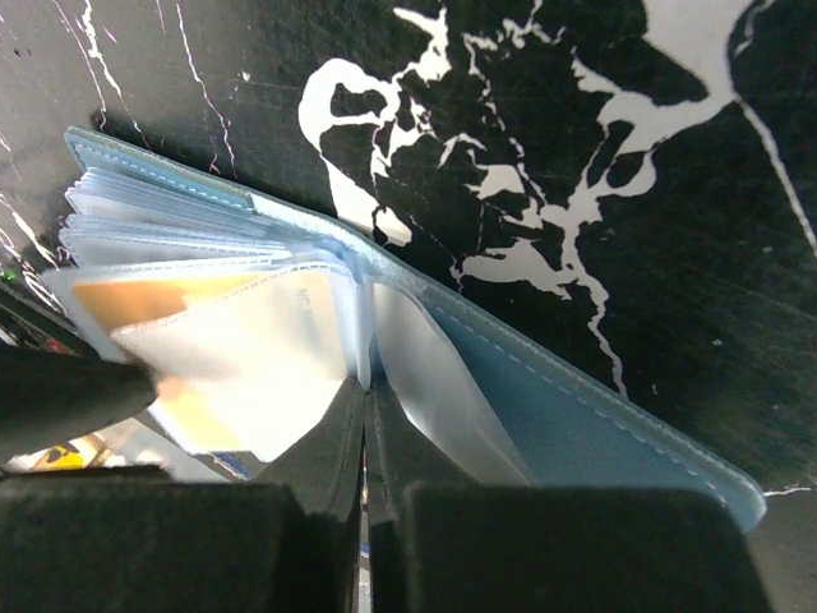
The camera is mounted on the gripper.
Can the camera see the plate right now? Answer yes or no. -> no
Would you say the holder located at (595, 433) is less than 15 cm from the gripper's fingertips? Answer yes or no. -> yes
